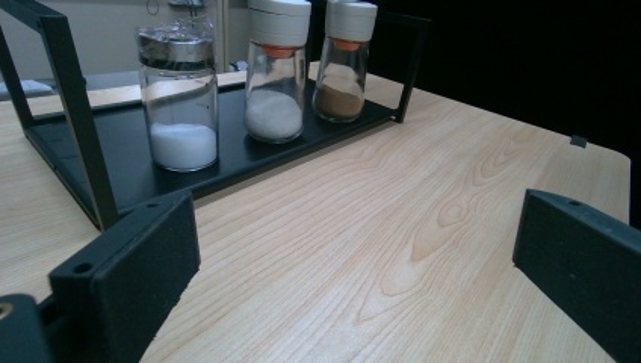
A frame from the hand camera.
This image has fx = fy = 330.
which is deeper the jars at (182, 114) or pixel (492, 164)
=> Pixel (492, 164), it's more distant.
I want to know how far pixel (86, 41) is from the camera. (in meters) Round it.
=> Roughly 1.31m from the viewpoint.
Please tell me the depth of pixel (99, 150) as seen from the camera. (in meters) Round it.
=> 0.20m from the camera.
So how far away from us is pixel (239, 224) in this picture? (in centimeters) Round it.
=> Looks like 27cm.
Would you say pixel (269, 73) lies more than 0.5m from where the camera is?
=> Nope
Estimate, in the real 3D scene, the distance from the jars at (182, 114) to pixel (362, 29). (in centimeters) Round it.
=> Straight line: 23cm.
